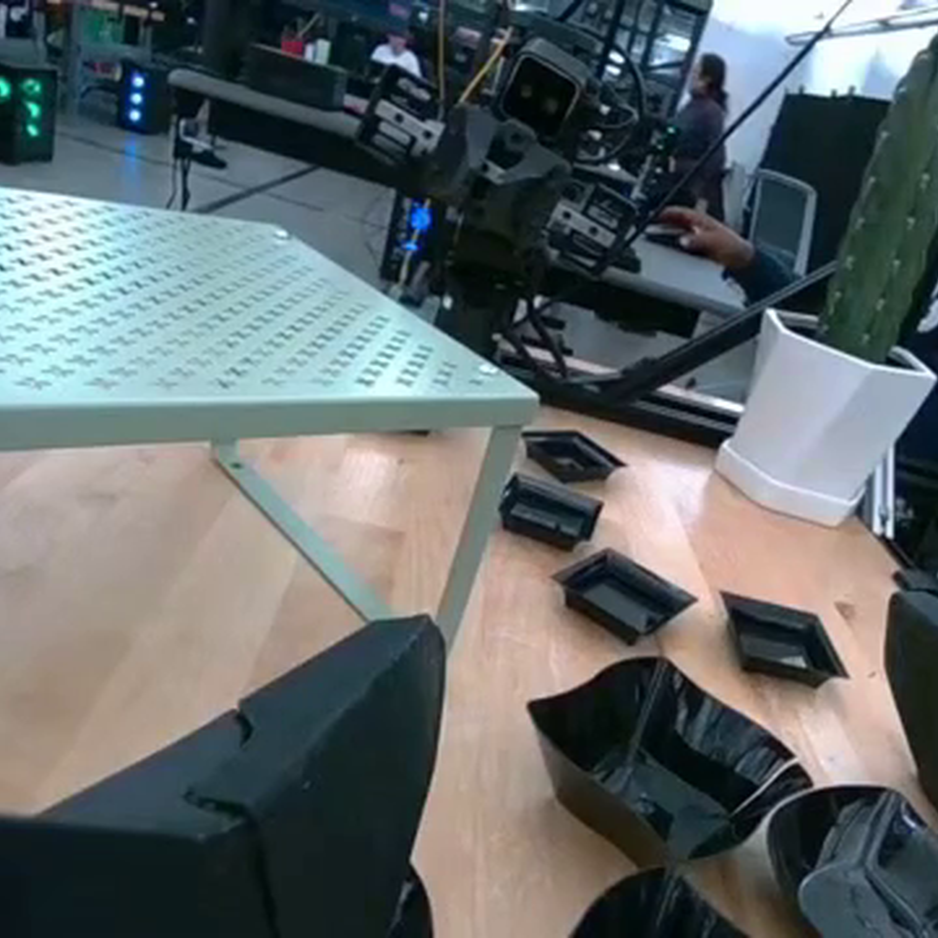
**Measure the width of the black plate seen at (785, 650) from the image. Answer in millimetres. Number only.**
62

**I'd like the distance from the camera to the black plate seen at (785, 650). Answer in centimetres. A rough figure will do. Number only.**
47

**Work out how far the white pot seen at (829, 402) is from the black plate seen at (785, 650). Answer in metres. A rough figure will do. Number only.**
0.25

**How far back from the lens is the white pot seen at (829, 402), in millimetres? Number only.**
654

